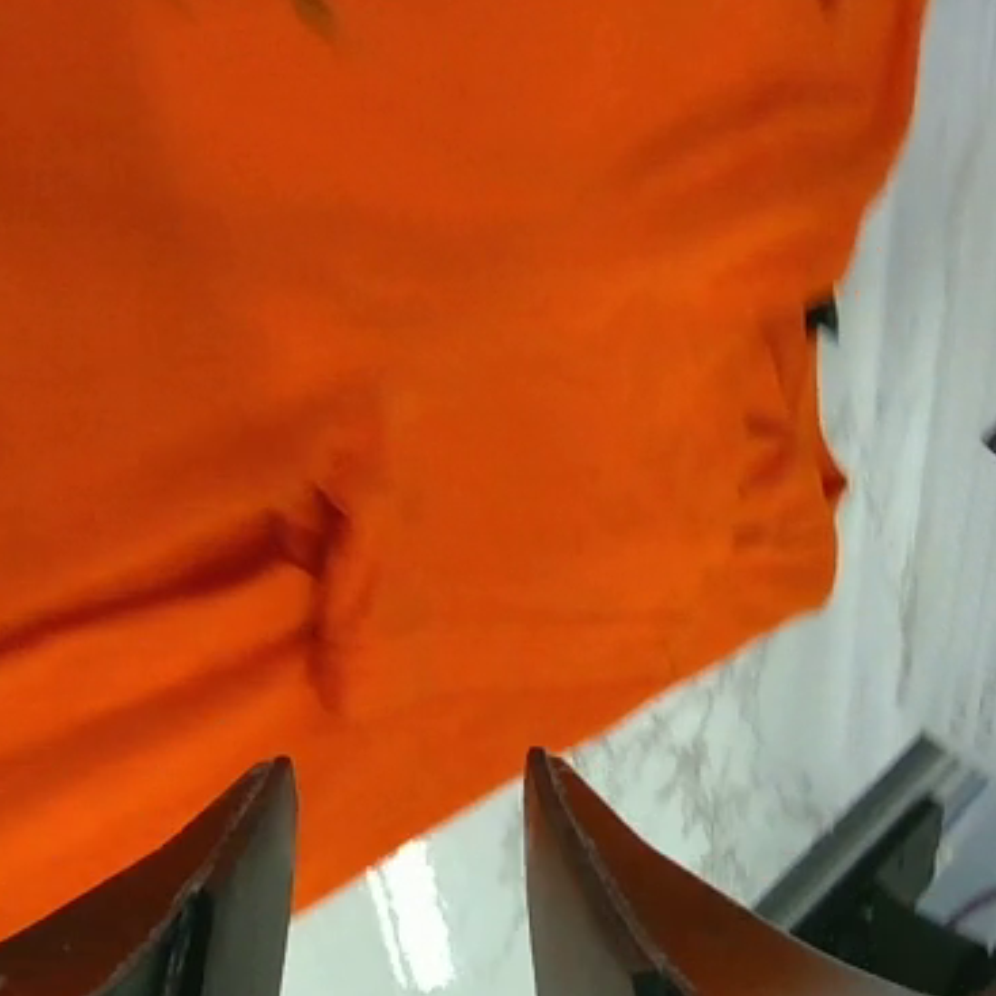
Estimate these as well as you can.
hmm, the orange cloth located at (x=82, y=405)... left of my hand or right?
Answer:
left
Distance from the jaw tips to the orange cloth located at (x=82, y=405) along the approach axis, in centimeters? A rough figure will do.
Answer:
~8 cm
